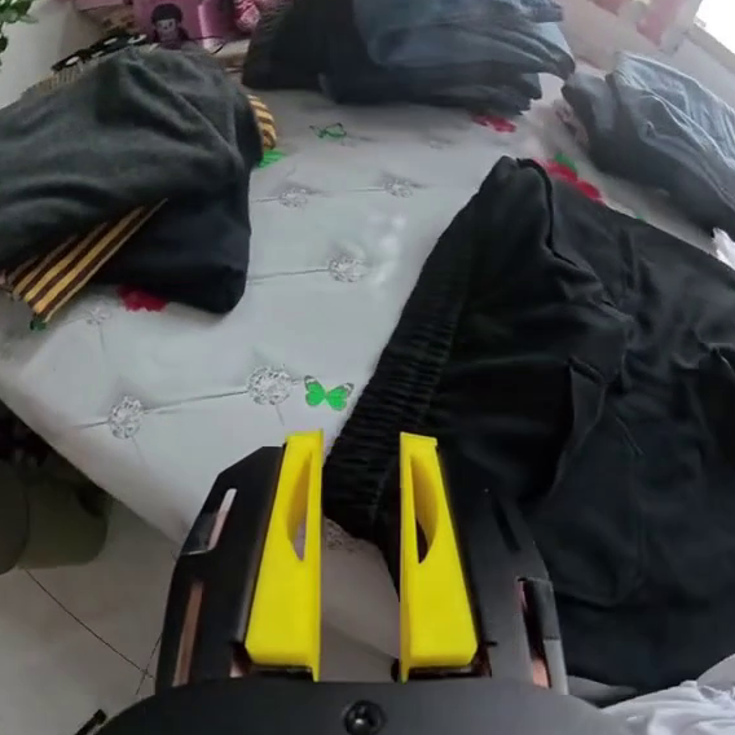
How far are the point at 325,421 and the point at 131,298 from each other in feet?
0.697

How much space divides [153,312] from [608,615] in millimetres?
426

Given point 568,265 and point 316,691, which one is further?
point 568,265

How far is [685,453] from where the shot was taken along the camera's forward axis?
0.251 m

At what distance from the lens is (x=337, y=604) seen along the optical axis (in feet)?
0.668

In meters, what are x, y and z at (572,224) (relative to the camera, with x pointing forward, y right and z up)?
(0.361, 0.226, 0.169)

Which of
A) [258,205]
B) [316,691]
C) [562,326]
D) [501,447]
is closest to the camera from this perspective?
[316,691]

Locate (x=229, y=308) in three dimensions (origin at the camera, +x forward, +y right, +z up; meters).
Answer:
(0.283, -0.110, 0.050)

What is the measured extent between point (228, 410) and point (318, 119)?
1.391 feet

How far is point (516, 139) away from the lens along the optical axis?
0.486m

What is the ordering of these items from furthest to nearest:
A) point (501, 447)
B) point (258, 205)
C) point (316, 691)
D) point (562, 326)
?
point (258, 205)
point (562, 326)
point (501, 447)
point (316, 691)

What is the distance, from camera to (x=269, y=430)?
0.243 m

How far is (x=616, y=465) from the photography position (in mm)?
244

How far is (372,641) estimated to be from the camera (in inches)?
7.96

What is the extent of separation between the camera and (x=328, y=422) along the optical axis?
251 mm

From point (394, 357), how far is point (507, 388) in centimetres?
8.7

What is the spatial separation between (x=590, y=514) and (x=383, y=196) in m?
0.356

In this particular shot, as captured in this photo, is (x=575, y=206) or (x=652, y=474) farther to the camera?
(x=575, y=206)

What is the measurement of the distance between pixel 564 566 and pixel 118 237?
43.1cm

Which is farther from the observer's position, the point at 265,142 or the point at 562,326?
the point at 265,142

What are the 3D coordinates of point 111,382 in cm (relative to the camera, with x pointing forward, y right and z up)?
(24.9, -20.2, -0.4)

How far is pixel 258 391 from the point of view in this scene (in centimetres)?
25.6

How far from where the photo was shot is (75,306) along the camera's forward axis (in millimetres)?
279
